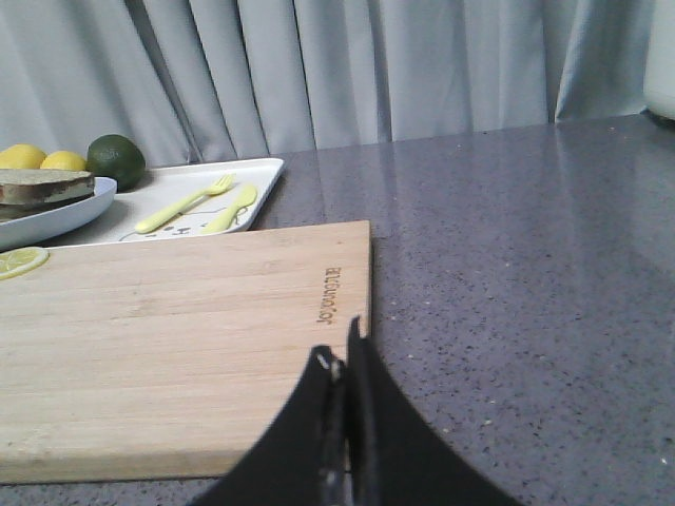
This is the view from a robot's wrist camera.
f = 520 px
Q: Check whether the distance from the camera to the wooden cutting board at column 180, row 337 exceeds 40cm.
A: nope
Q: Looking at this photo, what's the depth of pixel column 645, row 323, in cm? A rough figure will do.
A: 28cm
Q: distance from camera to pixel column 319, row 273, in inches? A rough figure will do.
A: 14in
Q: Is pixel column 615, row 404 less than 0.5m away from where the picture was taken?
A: yep
